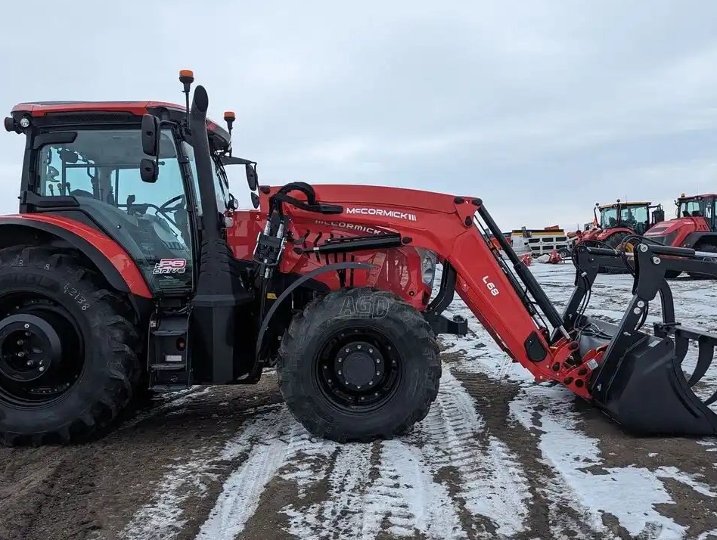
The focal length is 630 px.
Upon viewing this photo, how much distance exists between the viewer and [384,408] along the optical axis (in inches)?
160

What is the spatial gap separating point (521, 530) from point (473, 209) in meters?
2.36

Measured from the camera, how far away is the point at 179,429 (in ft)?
15.0

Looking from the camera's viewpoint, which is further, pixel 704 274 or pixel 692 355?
pixel 692 355

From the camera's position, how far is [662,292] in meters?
4.32

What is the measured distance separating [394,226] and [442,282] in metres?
0.60

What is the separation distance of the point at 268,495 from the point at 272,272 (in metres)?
1.67

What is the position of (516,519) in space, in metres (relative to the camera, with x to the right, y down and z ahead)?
(0.73, 1.16, 2.85)

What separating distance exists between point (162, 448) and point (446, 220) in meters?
2.48

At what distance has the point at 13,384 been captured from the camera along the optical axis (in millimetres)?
4238

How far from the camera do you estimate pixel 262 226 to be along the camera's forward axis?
457 cm

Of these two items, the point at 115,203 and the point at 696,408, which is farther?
the point at 115,203

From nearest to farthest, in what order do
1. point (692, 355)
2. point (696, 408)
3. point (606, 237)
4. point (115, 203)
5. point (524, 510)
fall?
point (524, 510)
point (696, 408)
point (115, 203)
point (692, 355)
point (606, 237)

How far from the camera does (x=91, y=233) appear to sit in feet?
14.2

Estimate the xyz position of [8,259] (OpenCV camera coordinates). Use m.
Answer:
(-2.36, -0.07, 4.25)

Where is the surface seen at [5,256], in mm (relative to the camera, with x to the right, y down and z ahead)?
(-2381, -86, 4260)

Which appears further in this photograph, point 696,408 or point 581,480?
point 696,408

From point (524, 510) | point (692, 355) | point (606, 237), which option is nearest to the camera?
point (524, 510)

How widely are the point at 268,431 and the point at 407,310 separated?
135cm

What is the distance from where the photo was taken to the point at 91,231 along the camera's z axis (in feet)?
14.4

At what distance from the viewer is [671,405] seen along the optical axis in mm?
3928

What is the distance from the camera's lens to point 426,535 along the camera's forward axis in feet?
8.95

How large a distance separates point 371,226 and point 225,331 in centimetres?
125
